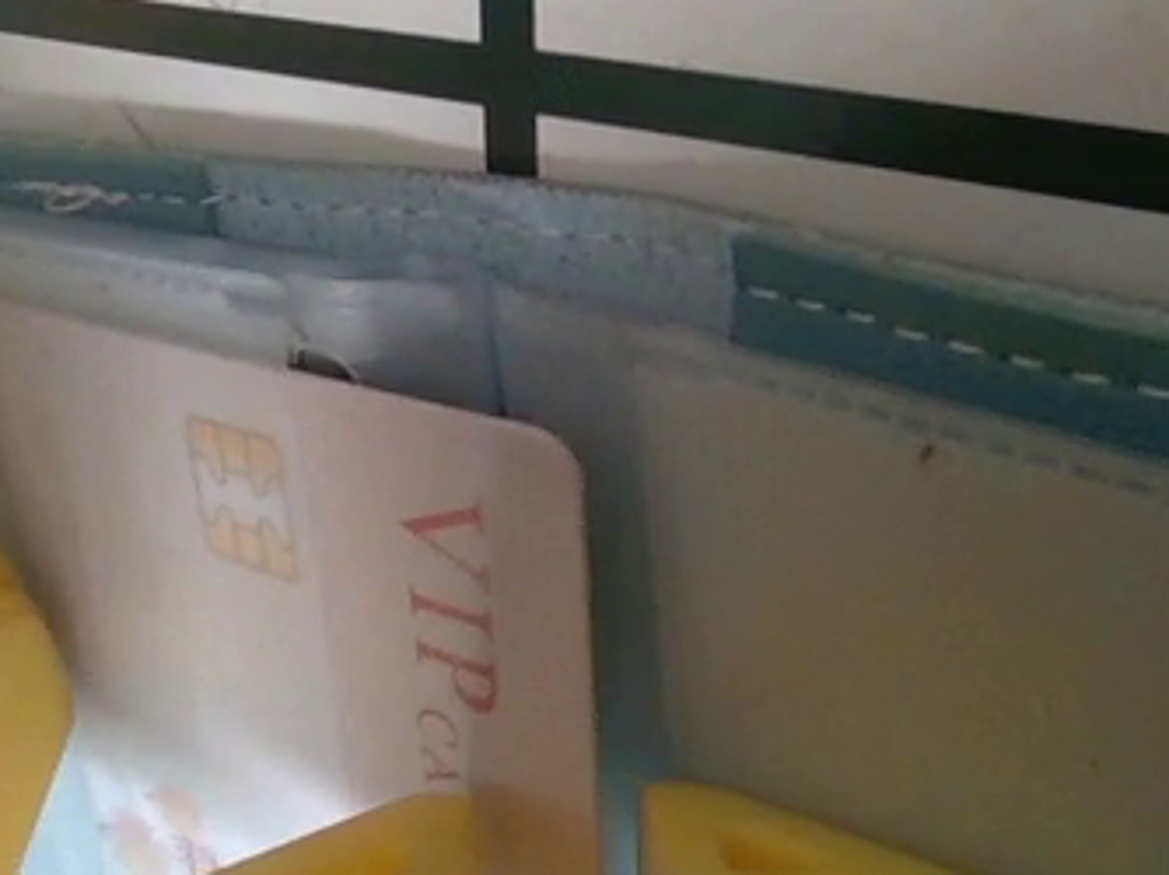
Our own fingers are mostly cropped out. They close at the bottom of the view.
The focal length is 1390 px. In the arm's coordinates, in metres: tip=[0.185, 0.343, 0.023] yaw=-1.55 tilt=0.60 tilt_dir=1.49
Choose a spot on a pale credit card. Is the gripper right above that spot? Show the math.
Pale credit card: pixel (313, 589)
Where the gripper would land: (561, 857)
Gap right in the picture ≈ -0.021 m
Gap up in the picture ≈ 0.014 m
Picture right, in the arm's axes = (cos(yaw), sin(yaw)) = (cos(-1.55), sin(-1.55)) = (0.021, -1.000)
Picture up, in the arm's axes = (-sin(yaw), cos(yaw)) = (1.000, 0.021)
Move = gap right × picture right + gap up × picture up = -0.021 × (0.021, -1.000) + 0.014 × (1.000, 0.021) = (0.014, 0.021) m
Target = tip + move = (0.185, 0.343) + (0.014, 0.021) = (0.199, 0.364) m
Distance to move = √(0.014² + 0.021²) = 0.025 m
Lined up (within 0.02 m)? 0.025 ≥ 0.02, so no
